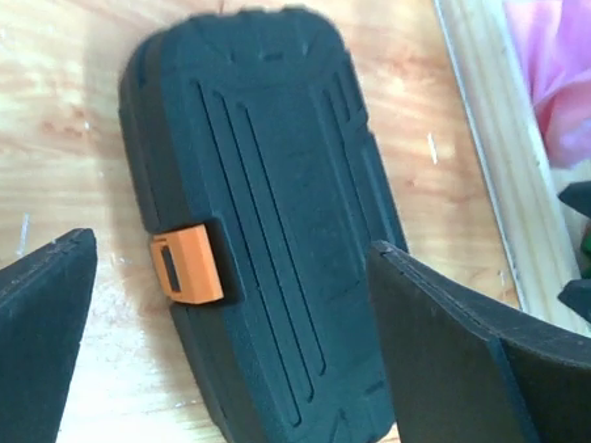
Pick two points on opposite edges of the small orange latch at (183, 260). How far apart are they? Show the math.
True size ~ 3.7 cm
Edges: (176, 231), (195, 304)
Size in the image = sqrt((195 - 176)**2 + (304 - 231)**2) = 75 px
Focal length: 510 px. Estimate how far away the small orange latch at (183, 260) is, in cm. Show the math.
Depth = focal length * true size / size in the image = 510 * 3.7 / 75 = 25.2 cm
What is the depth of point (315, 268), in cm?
26.9
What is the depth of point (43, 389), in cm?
11.1
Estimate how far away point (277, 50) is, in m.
0.282
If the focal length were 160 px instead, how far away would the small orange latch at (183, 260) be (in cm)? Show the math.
Depth = focal length * true size / size in the image = 160 * 3.7 / 75 = 7.9 cm
